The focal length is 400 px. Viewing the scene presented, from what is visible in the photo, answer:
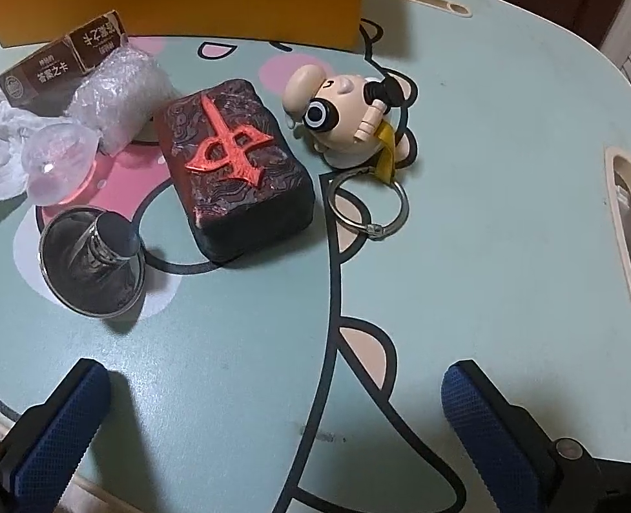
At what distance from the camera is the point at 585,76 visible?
222 millimetres

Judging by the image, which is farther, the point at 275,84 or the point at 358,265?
the point at 275,84

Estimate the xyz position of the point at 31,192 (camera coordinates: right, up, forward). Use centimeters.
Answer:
(-11.3, 2.6, 12.9)

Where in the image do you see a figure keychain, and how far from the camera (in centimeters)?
[340,118], 12.8 centimeters

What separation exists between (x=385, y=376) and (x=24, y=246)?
14.0 centimetres

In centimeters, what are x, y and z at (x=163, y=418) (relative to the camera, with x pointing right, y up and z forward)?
(-4.4, -4.8, 10.5)

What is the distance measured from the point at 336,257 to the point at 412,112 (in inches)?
3.40

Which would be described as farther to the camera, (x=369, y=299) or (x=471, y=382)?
(x=369, y=299)

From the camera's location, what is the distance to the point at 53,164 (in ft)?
0.435

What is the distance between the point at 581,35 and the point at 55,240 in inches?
35.88

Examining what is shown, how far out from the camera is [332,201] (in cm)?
14.3

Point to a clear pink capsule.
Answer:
[60, 157]

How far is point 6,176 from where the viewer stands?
134mm

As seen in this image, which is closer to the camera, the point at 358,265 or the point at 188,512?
the point at 188,512

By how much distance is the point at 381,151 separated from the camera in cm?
14.3

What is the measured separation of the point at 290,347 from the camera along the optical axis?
0.392 ft

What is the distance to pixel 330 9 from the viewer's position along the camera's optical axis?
16.3 cm

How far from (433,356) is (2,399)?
5.74 inches

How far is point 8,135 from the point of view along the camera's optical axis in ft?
0.457
